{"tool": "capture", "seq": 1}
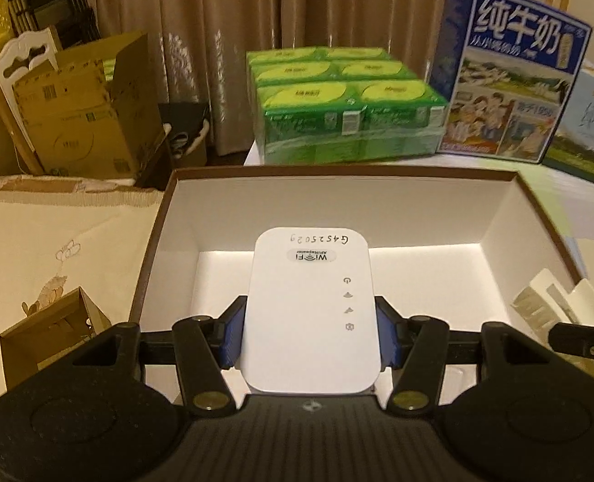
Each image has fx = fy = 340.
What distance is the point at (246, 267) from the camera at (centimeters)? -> 35.8
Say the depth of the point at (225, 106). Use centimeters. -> 149.7
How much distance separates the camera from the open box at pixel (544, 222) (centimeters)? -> 25.4
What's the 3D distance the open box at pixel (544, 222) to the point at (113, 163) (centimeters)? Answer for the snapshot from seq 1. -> 104.6
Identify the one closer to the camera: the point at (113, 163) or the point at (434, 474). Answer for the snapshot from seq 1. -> point at (434, 474)
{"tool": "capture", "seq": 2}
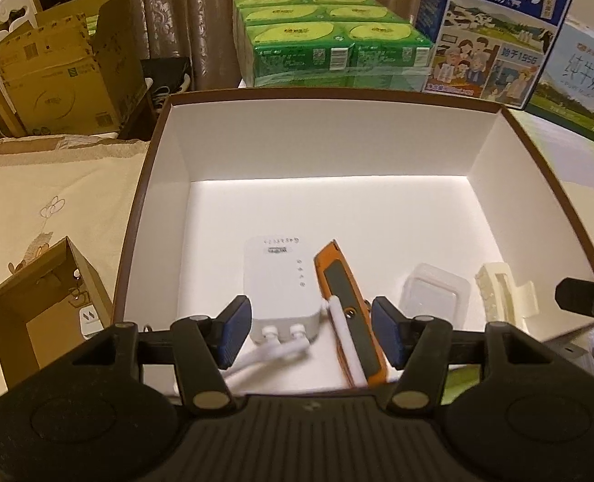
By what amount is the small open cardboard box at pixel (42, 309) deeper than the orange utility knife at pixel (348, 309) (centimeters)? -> 25.1
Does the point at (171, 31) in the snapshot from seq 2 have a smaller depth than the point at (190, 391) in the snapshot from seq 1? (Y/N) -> N
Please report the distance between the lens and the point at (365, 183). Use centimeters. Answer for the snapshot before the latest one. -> 30.4
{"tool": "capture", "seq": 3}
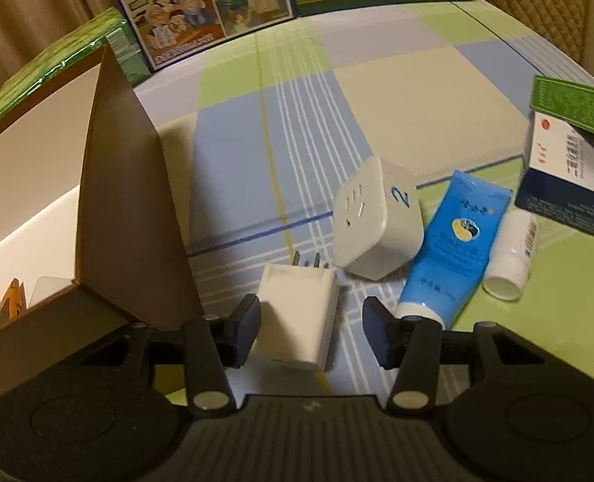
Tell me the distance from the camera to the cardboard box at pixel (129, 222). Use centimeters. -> 14.8
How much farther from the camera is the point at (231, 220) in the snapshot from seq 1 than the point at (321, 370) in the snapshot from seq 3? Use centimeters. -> 16.7
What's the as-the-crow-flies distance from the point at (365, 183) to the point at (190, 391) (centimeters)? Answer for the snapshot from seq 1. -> 26.7
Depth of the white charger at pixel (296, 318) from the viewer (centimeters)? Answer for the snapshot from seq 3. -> 16.5
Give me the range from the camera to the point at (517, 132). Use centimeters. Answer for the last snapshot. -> 22.5
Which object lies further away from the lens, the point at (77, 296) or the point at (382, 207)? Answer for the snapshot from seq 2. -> point at (77, 296)
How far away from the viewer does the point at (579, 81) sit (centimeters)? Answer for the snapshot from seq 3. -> 24.1
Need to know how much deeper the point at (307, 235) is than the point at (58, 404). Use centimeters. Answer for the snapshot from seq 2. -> 28.1
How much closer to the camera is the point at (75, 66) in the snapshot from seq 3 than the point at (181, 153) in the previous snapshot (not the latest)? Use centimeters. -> 10.2
